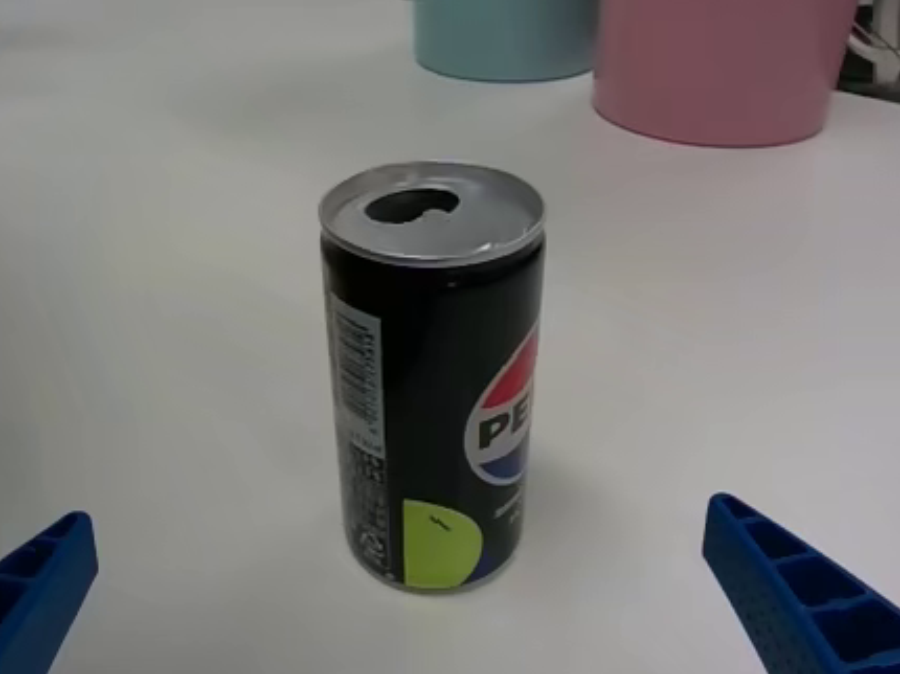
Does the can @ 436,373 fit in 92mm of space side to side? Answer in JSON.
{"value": true}

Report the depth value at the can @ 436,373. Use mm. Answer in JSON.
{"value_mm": 182}

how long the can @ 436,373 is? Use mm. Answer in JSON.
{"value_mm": 113}

